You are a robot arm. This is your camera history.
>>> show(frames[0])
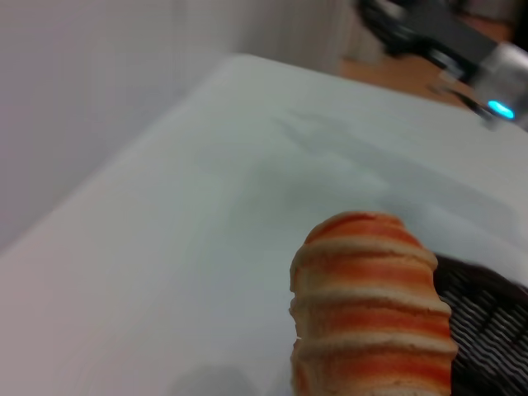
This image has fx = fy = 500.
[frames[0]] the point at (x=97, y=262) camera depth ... 584 mm
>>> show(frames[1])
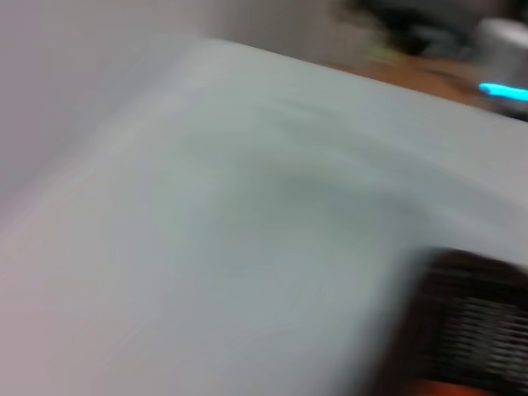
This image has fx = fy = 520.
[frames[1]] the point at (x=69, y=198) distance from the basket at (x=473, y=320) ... 469 mm
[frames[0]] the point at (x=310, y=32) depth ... 1313 mm
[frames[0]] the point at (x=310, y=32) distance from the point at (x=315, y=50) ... 97 mm
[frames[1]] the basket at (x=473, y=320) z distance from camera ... 504 mm
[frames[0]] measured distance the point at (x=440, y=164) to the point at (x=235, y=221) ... 321 mm
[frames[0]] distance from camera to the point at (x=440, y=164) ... 739 mm
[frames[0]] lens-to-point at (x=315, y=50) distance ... 1405 mm
